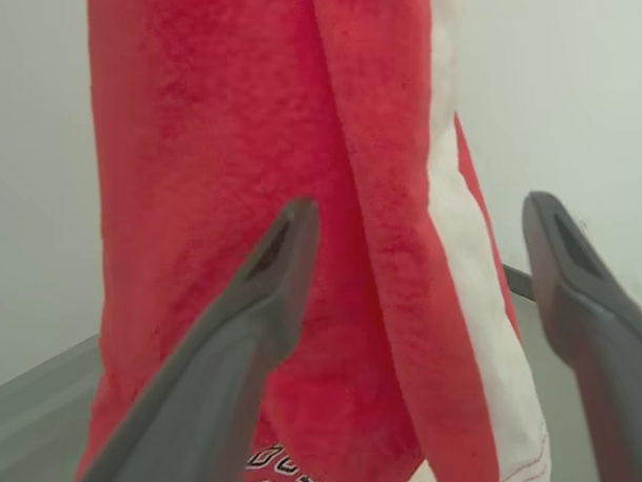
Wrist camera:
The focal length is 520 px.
Depth to the surface at (474, 425), please. Answer: 12.1 centimeters
What's nearer the camera in this picture, the surface at (174, 219) or the surface at (617, 133)? Answer: the surface at (174, 219)
Tell me if the surface at (351, 340) is beyond 6.7 centimeters from the camera. Answer: yes
Tell me by how much the surface at (473, 129) is farther from the camera than the surface at (334, 424). Answer: 70.7 centimeters
Is the surface at (476, 387) more distant from the camera than 20 centimeters? Answer: no
Based on this photo, what's the distance between the surface at (476, 387) and the surface at (334, 424)? Answer: 4.4 centimeters
